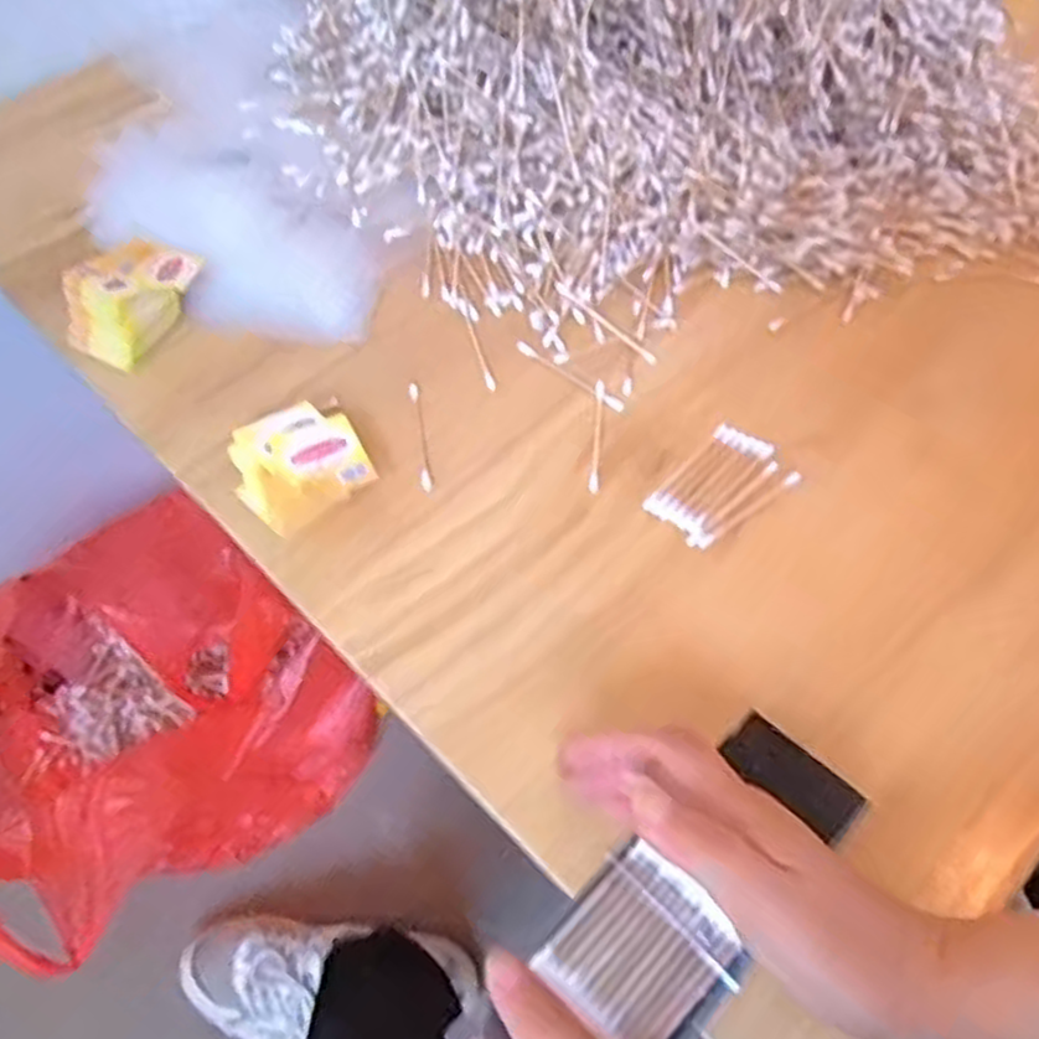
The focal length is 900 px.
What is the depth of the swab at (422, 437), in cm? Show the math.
Edges: (413, 382), (428, 493)
Actual size ~ 6.0 cm
Size in the image = sqrt((428 - 413)**2 + (493 - 382)**2) = 112 px
Distance from the camera = focal length * actual size / size in the image = 900 * 6.0 / 112 = 48.2 cm
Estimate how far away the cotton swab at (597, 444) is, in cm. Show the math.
Edges: (600, 380), (593, 494)
Actual size ~ 6.0 cm
Size in the image = sqrt((600 - 593)**2 + (494 - 380)**2) = 114 px
Distance from the camera = focal length * actual size / size in the image = 900 * 6.0 / 114 = 47.4 cm
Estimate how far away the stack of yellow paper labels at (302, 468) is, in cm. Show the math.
Edges: (237, 496), (357, 433)
Actual size ~ 6.8 cm
Size in the image = sqrt((357 - 237)**2 + (496 - 433)**2) = 136 px
Distance from the camera = focal length * actual size / size in the image = 900 * 6.8 / 136 = 45.0 cm
